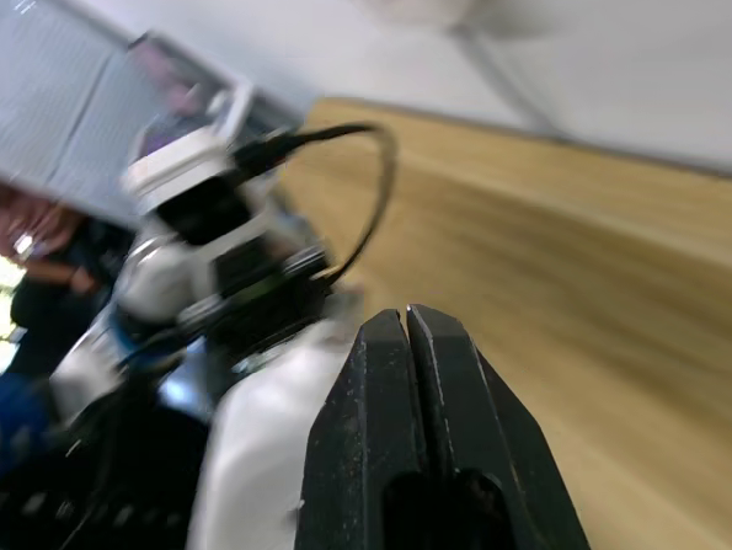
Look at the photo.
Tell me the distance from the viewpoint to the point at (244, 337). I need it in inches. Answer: 9.5 inches.
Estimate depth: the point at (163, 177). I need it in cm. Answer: 21.5 centimetres.
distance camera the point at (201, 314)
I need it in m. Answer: 0.226 metres.
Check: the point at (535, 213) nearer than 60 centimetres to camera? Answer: Yep.
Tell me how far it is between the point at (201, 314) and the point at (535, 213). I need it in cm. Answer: 26.9 centimetres.
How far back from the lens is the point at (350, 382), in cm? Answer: 7.3 centimetres.
